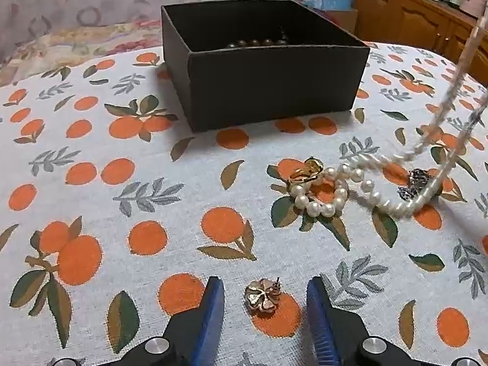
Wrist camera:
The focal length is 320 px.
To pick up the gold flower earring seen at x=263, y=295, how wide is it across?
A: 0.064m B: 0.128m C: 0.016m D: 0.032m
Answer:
C
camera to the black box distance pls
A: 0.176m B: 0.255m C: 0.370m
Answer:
A
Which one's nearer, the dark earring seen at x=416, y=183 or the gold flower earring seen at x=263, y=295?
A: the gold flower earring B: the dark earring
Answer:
A
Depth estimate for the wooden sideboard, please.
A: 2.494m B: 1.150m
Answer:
B
